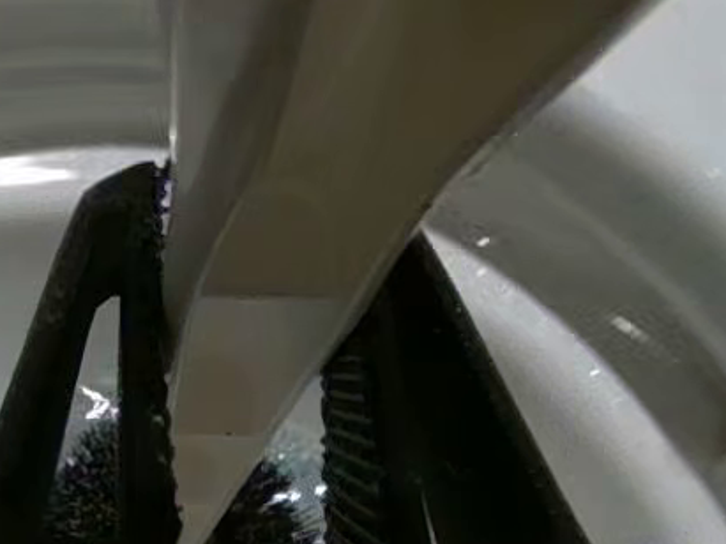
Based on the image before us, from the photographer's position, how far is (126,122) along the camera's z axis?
0.805 ft

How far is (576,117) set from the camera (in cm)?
21.6

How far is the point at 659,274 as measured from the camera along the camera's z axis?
232mm

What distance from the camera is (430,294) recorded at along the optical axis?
0.104m

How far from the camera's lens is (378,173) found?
0.242 ft

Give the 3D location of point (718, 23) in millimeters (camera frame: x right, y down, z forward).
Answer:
(63, -45, 224)

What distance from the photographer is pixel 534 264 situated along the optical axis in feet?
0.845

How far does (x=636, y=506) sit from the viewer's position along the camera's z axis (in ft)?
0.872

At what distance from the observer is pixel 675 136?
213mm

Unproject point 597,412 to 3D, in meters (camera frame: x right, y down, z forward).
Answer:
(0.050, 0.031, 0.268)

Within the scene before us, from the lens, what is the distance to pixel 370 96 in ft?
0.221

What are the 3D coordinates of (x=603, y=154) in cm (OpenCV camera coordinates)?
(4.2, -2.1, 21.8)
